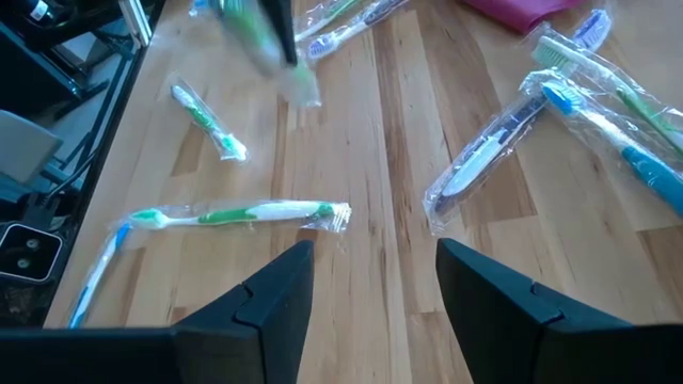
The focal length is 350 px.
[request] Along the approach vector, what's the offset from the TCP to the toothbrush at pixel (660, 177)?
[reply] 8.3 cm
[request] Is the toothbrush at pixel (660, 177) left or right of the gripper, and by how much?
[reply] right by 16.0 cm
